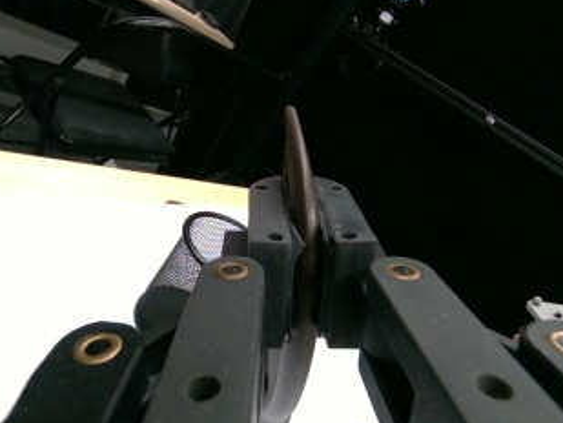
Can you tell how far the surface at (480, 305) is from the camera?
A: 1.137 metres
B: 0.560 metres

A: 1.137 metres

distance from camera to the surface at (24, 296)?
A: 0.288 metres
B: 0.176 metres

A: 0.288 metres

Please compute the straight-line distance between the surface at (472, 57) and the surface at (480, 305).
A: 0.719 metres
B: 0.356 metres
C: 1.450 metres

A: 0.719 metres

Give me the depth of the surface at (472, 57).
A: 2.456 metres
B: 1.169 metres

B: 1.169 metres

